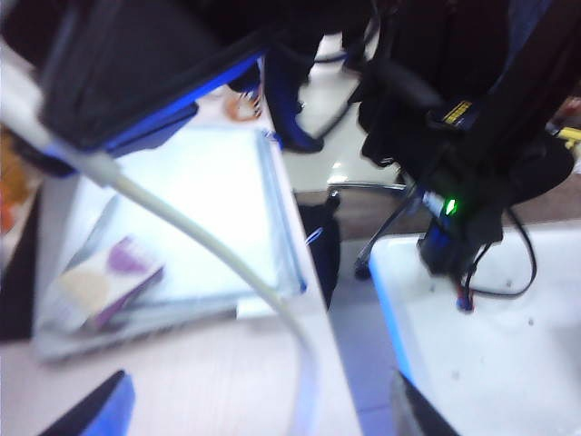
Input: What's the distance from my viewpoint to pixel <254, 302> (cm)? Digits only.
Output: 41
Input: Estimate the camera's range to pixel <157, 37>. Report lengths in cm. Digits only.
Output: 10
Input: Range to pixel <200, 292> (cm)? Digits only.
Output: 41
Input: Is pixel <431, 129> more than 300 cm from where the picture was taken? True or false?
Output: false
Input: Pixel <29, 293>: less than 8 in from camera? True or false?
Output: false
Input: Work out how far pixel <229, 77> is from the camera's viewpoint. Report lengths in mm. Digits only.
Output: 121
